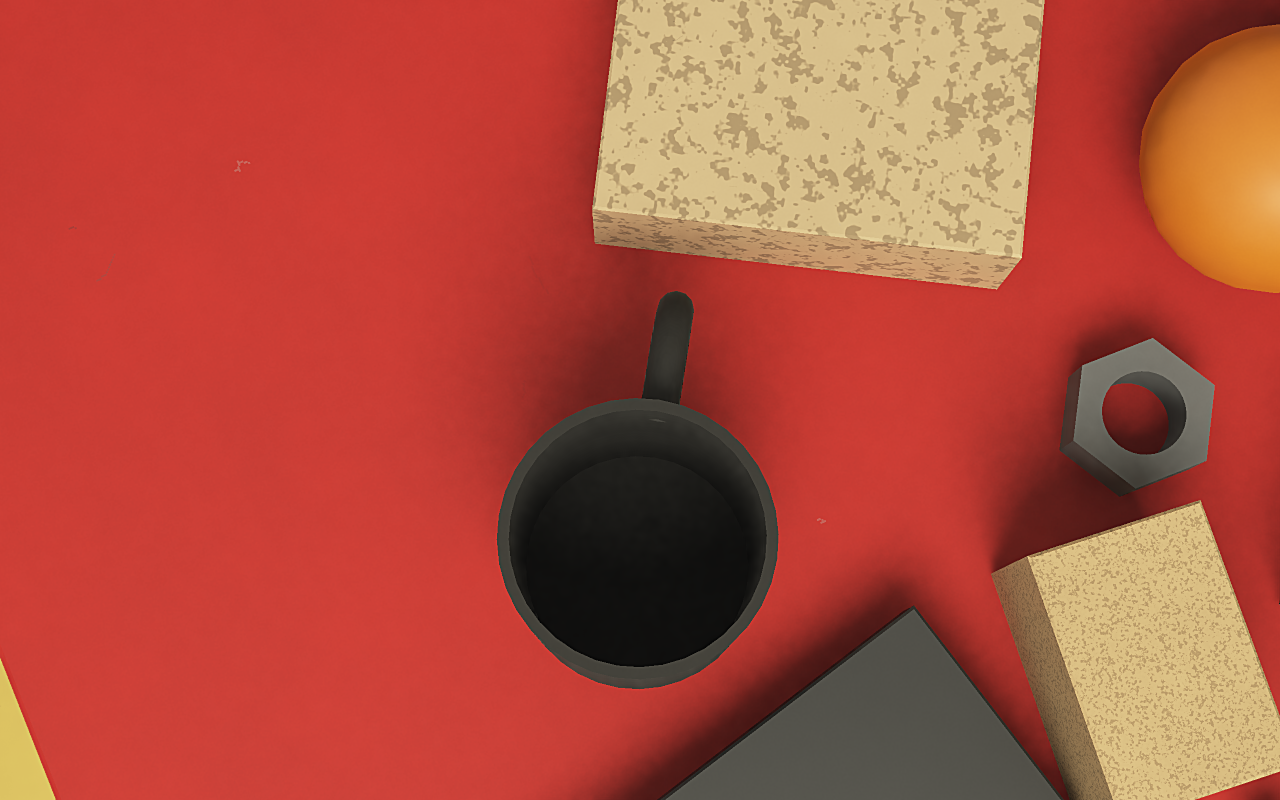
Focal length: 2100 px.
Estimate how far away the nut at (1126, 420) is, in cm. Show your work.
Real span ≈ 4.7 cm
Edges: (1060, 447), (1214, 386)
Span in pixels = √((1214 - 1060)² + (447 - 386)²) = 166 px
Distance = focal length · real span / span in pixels = 2100 · 4.7 / 166 = 59.5 cm
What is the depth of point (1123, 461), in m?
0.60
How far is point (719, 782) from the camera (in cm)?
58.3
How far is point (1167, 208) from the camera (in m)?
0.59
